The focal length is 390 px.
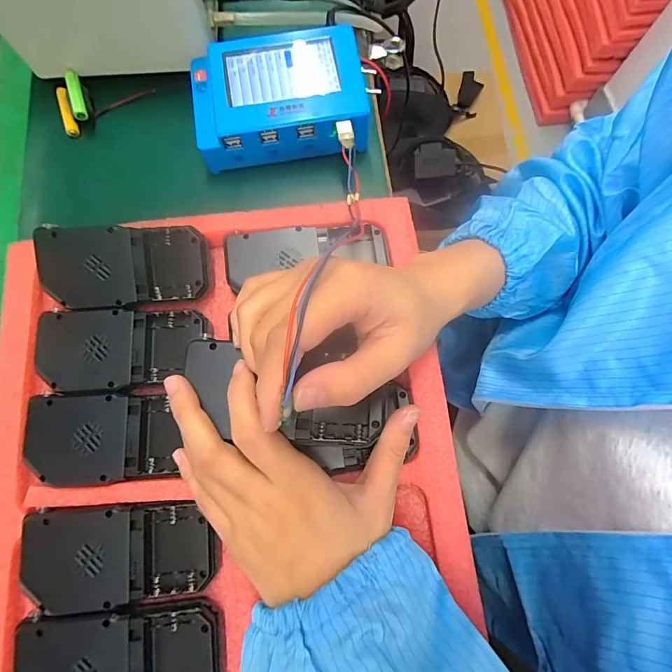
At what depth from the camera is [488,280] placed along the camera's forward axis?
0.265 metres

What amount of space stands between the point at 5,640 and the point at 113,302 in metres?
0.214

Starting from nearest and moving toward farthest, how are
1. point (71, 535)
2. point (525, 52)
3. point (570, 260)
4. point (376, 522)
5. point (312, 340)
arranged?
point (312, 340) → point (376, 522) → point (71, 535) → point (570, 260) → point (525, 52)

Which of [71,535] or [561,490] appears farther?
[561,490]

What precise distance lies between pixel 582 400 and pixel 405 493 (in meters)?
0.129

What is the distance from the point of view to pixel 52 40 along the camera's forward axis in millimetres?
314

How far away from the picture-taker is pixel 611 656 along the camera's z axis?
0.681 ft

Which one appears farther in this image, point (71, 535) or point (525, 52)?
point (525, 52)

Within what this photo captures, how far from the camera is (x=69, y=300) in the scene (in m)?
0.282

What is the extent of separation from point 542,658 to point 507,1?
164.5 centimetres

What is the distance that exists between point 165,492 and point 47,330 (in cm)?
14.1

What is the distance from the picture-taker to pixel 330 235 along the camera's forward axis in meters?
0.295

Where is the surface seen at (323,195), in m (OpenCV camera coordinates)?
(-0.011, -0.125, 0.349)

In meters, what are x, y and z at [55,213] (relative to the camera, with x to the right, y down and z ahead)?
(-0.237, -0.104, 0.333)

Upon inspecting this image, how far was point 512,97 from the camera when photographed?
4.273 ft

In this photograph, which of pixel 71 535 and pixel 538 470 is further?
pixel 538 470

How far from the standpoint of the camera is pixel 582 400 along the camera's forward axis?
0.821ft

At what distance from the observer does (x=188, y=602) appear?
24.1cm

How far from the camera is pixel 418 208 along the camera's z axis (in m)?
0.686

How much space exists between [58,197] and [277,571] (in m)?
0.346

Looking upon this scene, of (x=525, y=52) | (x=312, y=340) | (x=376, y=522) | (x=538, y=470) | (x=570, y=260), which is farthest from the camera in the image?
(x=525, y=52)

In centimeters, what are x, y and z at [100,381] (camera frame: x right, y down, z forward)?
(-15.9, 3.1, 26.6)

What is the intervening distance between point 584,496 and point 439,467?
0.332 ft
